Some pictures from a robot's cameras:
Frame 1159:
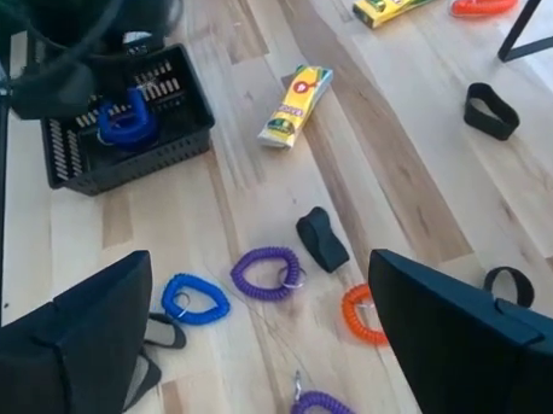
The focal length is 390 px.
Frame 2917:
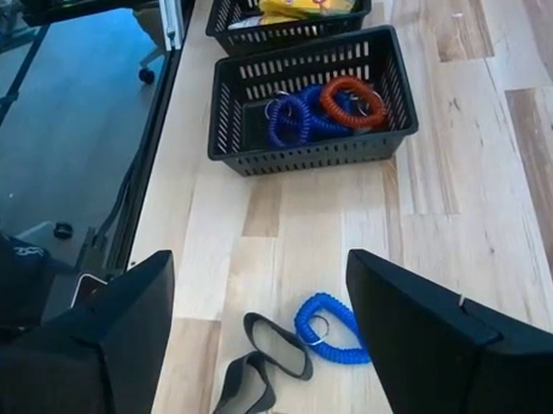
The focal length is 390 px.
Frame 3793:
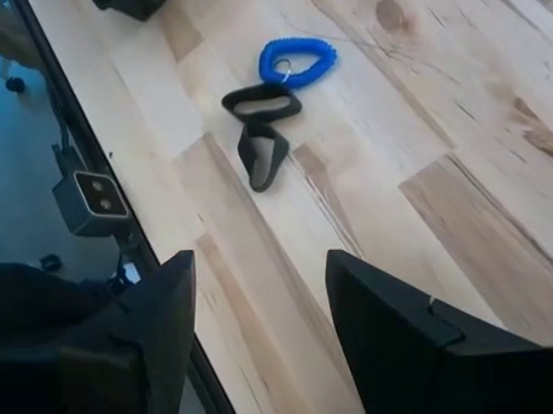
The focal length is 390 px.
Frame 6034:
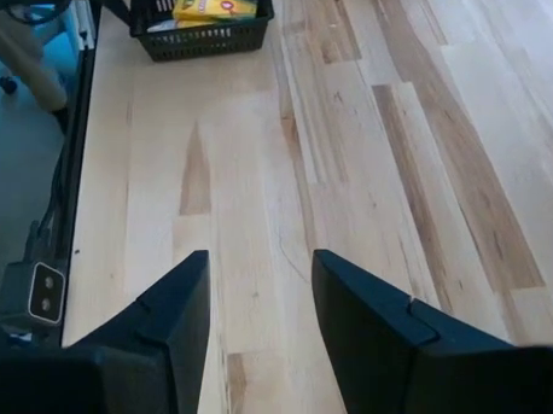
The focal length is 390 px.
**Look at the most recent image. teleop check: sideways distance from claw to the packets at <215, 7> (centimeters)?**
Left: 2.9 cm

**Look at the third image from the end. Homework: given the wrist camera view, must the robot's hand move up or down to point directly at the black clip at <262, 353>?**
Down

